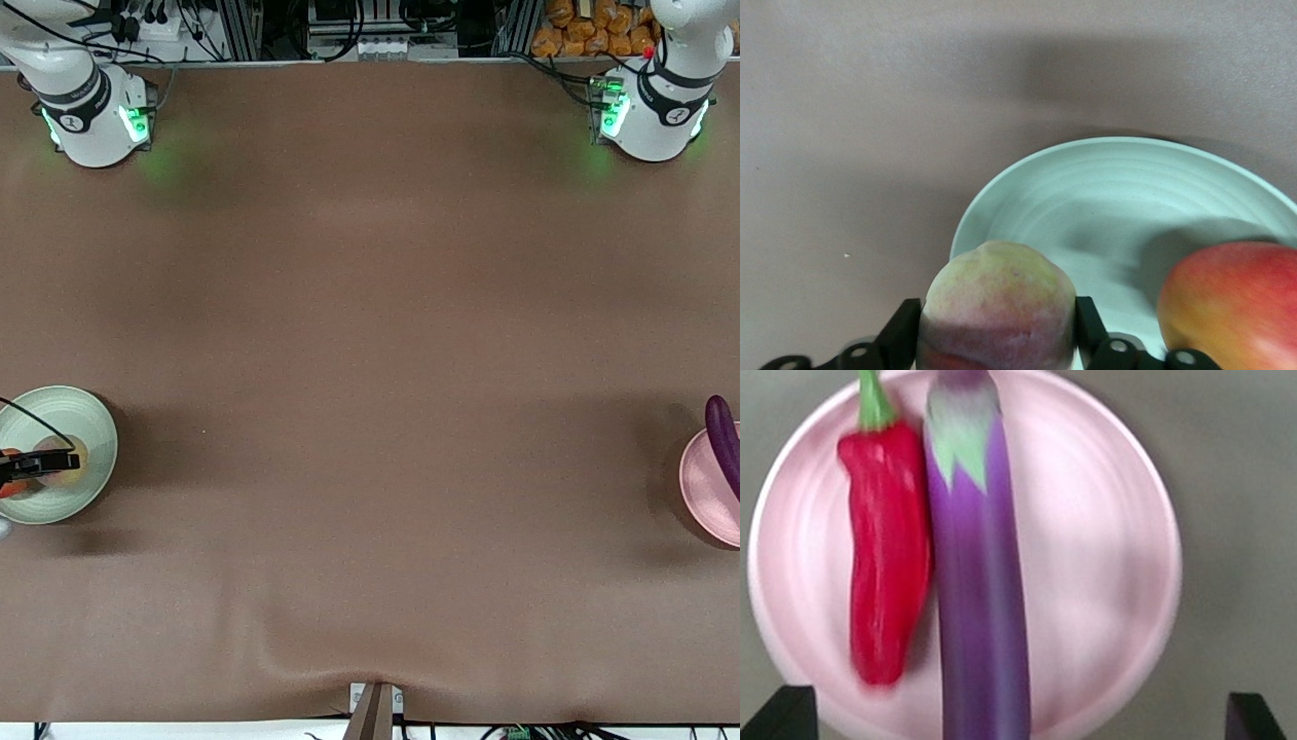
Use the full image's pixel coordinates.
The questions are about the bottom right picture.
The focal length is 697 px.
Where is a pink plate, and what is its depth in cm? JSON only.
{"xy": [1097, 537], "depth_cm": 34.7}
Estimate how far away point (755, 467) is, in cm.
33.6
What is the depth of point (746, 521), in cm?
34.1
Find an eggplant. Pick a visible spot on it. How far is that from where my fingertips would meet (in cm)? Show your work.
Where the fingertips would meet: at (1022, 732), depth ≈ 16.4 cm
Eggplant: at (982, 626), depth ≈ 30.2 cm
Ahead = object depth - fingertip depth = 30.2 - 16.4 = 13.8 cm
Right of the fingertips ≈ -2.6 cm
Down from the fingertips ≈ 0.6 cm
Total distance = √(ahead² + right² + down²) = √(13.8² + (-2.6)² + 0.6²) = 14.1 cm
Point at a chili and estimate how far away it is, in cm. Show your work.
Position in the image: (893, 553)
Opposite edges: (849, 505), (927, 494)
Span in the image = √((927 - 849)² + (505 - 494)²) = 79 px
Actual span ≈ 3.5 cm
Distance = focal length × actual span / span in the image = 697 × 3.5 / 79 = 30.9 cm
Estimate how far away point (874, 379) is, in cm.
30.6
